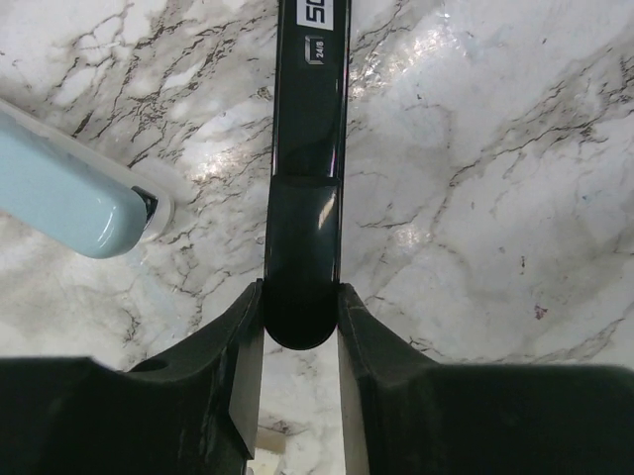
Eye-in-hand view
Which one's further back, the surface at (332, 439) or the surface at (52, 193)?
The surface at (332, 439).
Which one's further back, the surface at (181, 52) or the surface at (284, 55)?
The surface at (181, 52).
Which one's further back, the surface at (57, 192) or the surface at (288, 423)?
The surface at (288, 423).
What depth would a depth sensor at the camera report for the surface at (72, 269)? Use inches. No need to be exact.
8 inches.
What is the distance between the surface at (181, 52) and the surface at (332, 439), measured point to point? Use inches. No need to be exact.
9 inches.
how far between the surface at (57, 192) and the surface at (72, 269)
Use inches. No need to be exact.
3 inches.
